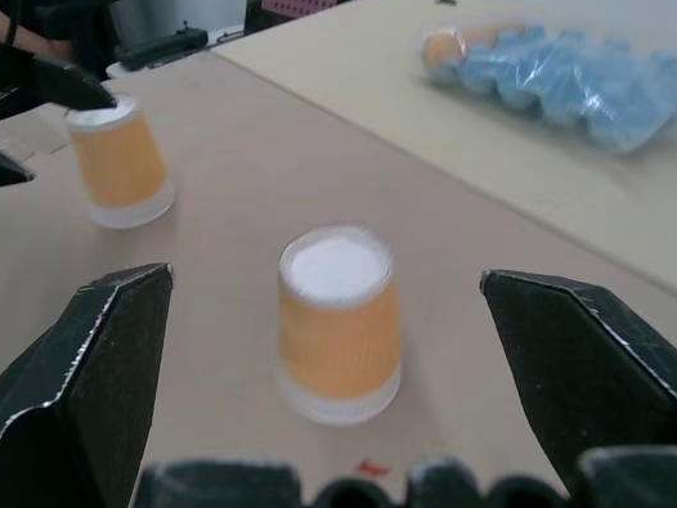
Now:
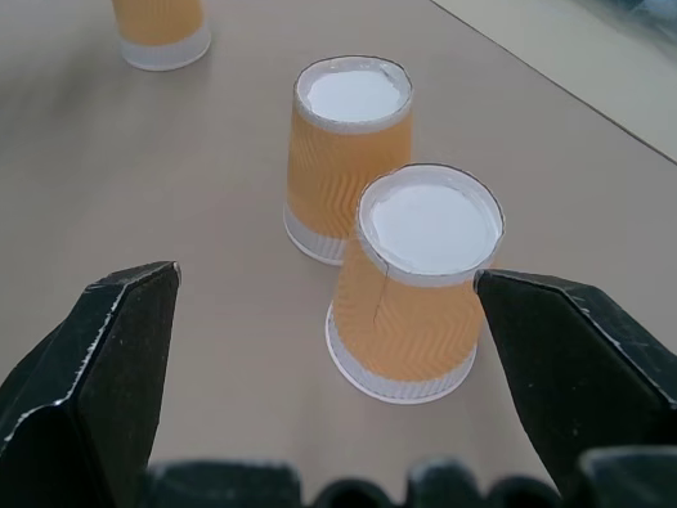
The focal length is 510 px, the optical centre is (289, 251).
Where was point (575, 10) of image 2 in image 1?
[490, 125]
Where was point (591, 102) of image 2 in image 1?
[520, 205]
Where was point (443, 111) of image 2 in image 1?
[393, 232]
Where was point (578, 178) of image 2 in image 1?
hidden
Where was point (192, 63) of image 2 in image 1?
[159, 216]
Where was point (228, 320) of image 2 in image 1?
hidden
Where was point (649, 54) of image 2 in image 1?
[559, 157]
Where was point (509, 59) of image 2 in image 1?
[442, 176]
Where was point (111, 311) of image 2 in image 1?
on the gripper
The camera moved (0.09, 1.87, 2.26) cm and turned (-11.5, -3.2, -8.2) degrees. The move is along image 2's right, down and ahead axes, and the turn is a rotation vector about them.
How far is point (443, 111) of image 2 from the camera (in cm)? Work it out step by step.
In image 1: (393, 232)
Lens distortion: small
With the camera's turn undone = (393, 232) rotated by (11.5, 3.2, 8.2) degrees = (435, 145)
Parallax in y = 145 - 111 = 34 px
Pixels from centre = 145 - 251 = -106 px
Depth = (focal length · move down - pixels from centre · move ahead) / parallax = (510 · 1.87 - (-106) · 2.26) / 34 = (953.7 - (-239.56)) / 34 = 1193.26 / 34 = 35.1 cm
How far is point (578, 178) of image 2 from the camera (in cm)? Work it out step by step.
In image 1: hidden, so can't triangulate
Estimated depth ≈ 29.9 cm
